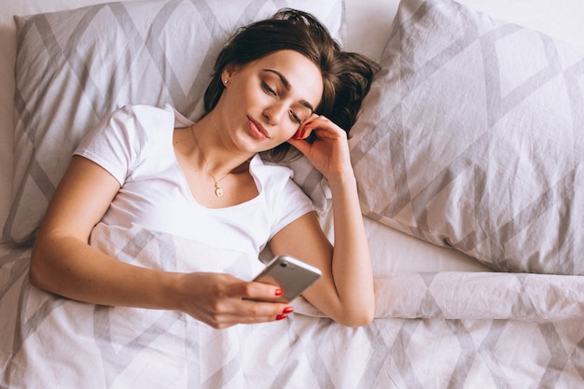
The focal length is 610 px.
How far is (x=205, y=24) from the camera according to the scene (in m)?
1.48

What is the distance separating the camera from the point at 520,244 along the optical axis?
1360 millimetres

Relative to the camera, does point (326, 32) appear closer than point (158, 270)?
No

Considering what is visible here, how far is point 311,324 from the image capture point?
53.2 inches

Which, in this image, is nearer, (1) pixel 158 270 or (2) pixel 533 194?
(1) pixel 158 270

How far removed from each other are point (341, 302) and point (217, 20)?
730 mm

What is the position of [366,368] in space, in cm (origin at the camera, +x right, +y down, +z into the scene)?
(15, 36, 128)

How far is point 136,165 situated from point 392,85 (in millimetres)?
602

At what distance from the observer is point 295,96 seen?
1282 mm

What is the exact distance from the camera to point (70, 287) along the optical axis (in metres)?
1.11

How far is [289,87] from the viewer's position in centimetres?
127

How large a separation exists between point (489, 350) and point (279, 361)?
1.47ft

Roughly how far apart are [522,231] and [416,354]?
36 centimetres

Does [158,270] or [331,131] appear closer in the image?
[158,270]

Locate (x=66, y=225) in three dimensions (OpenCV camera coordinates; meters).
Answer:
(-0.42, 0.06, 1.15)

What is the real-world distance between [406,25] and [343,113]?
0.83 feet

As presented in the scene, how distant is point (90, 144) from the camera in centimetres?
123

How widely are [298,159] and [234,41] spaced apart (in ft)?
1.03

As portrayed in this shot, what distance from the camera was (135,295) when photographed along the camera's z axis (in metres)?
1.08

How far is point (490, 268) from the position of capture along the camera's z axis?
147 cm

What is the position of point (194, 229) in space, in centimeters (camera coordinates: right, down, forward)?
(-20, 7, 127)
